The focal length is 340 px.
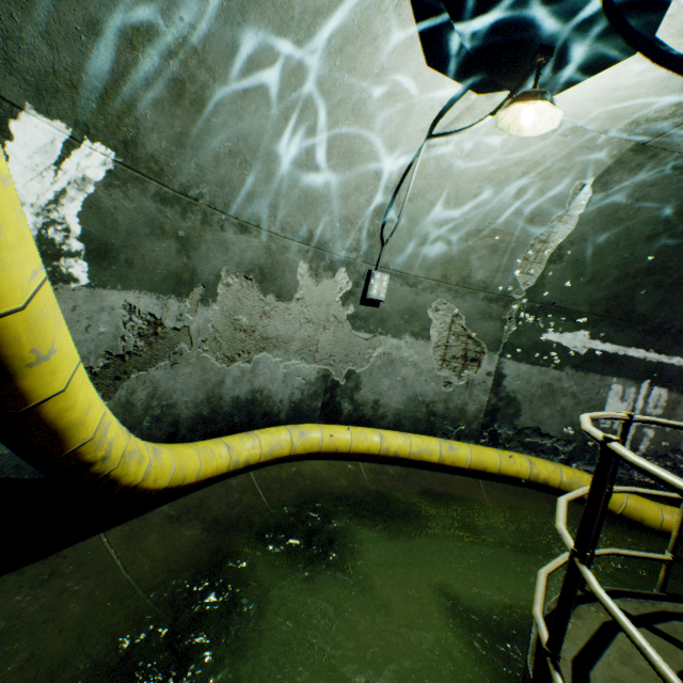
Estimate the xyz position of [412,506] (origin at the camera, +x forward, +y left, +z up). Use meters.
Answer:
(4.55, -0.95, -2.20)

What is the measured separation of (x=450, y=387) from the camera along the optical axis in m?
5.53

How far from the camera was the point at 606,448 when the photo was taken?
1.38 metres

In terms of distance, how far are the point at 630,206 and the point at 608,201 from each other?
0.95 ft

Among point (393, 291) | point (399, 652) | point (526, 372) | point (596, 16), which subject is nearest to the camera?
point (596, 16)

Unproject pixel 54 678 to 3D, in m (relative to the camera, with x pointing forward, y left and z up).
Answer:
(1.92, 1.61, -1.90)

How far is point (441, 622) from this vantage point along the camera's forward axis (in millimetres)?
3023

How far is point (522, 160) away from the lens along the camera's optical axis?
3.97m

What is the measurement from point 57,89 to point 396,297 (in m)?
4.07

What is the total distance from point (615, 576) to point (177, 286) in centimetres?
604

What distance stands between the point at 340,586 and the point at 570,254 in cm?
515

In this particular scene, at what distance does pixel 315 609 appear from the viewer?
2.90 metres

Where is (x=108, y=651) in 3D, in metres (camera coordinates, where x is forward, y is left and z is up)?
(2.13, 1.45, -1.93)

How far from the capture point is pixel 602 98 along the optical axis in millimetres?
2932

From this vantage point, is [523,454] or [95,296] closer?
[95,296]

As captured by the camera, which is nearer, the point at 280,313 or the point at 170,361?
the point at 170,361

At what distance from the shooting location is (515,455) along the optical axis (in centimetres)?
535

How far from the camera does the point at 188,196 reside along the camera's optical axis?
9.89 feet

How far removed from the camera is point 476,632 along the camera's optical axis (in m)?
3.00

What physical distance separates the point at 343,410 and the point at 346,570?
7.09ft

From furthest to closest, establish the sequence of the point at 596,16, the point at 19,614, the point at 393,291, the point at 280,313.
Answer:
the point at 393,291 → the point at 280,313 → the point at 596,16 → the point at 19,614

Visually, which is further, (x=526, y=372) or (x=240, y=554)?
(x=526, y=372)

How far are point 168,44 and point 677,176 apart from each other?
5180mm
